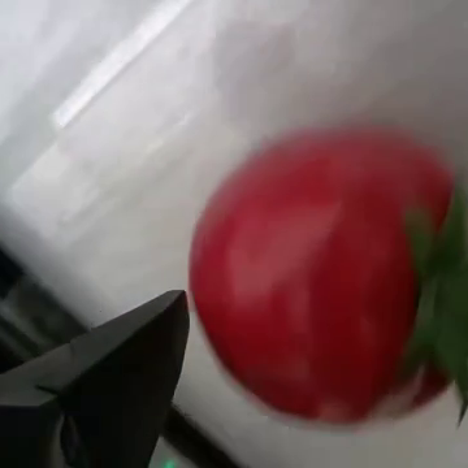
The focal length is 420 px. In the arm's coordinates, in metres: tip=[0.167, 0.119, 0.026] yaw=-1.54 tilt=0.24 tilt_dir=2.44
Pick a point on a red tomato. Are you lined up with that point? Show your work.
Red tomato: at (304, 274)
Going straight down, the gripper lands at: (331, 311)
Gap right in the picture: about -0.005 m
Gap up in the picture: about 0.023 m
Picture right, in the arm's axes = (cos(yaw), sin(yaw)) = (cos(-1.54), sin(-1.54)) = (0.031, -1.000)
Picture up, in the arm's axes = (-sin(yaw), cos(yaw)) = (1.000, 0.031)
Move = gap right * picture right + gap up * picture up = -0.005 * (0.031, -1.000) + 0.023 * (1.000, 0.031) = (0.023, 0.006) m
Goal = tip + move = (0.167, 0.119) + (0.023, 0.006) = (0.190, 0.125) m
Length of the move = sqrt(0.023^2 + 0.006^2) = 0.024 m
Lined up (within 0.02 m)? 0.024 >= 0.02, so no
